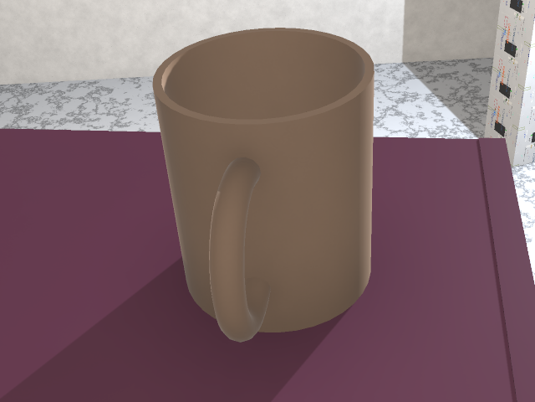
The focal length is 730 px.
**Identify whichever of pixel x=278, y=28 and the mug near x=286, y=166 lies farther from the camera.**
pixel x=278, y=28

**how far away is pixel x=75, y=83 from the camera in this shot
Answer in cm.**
362.7

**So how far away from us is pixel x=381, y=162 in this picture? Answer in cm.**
34.9

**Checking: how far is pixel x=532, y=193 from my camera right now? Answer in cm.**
260.3

